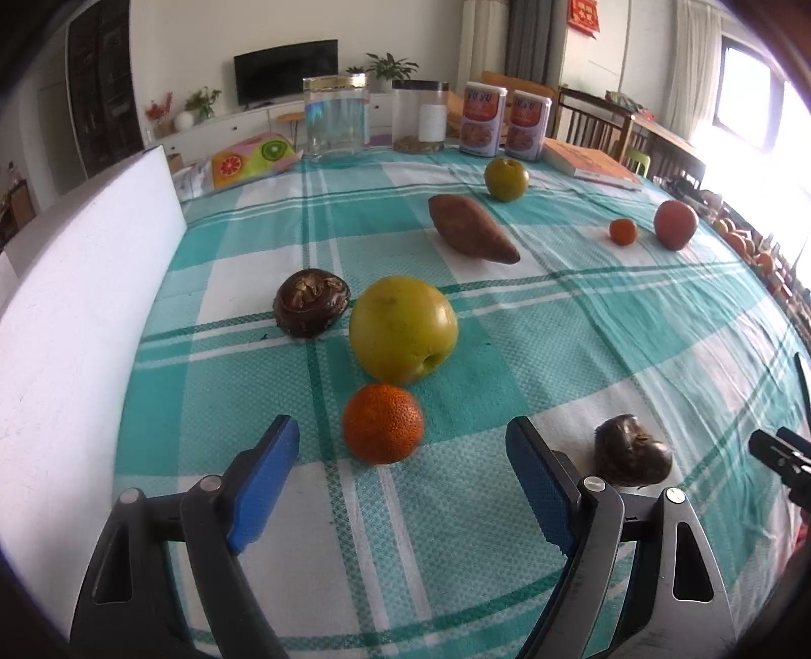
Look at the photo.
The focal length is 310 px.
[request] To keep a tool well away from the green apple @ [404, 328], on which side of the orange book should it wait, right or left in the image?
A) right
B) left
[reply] A
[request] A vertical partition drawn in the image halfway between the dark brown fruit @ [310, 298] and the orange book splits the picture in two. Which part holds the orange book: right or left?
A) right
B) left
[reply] A
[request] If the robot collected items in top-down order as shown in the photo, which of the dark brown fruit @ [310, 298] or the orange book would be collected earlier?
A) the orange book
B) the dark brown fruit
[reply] A
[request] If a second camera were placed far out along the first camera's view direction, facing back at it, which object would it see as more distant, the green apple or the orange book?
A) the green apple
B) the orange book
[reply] A
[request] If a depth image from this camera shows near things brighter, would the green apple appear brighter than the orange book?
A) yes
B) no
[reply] A
